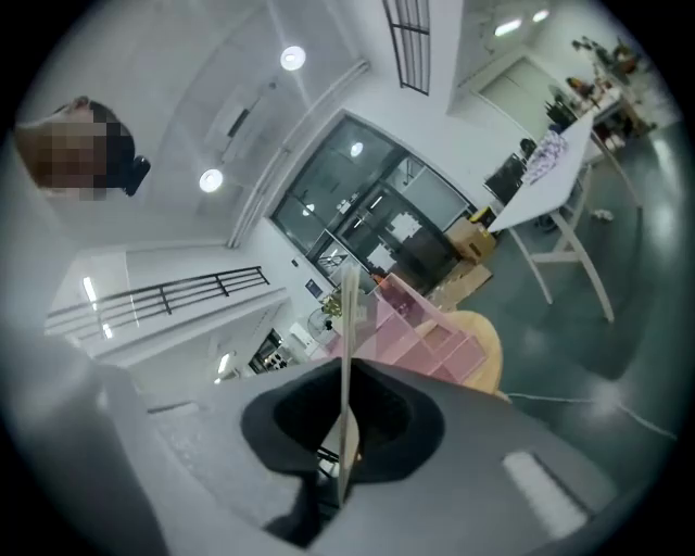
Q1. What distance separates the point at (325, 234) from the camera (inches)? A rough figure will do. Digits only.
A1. 152

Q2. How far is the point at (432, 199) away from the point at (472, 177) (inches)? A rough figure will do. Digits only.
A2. 36

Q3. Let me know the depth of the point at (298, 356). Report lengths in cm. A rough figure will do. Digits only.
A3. 393

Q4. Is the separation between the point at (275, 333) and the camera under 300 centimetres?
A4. nope

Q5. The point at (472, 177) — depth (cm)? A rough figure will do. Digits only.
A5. 240

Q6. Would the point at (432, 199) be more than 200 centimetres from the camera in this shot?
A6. yep

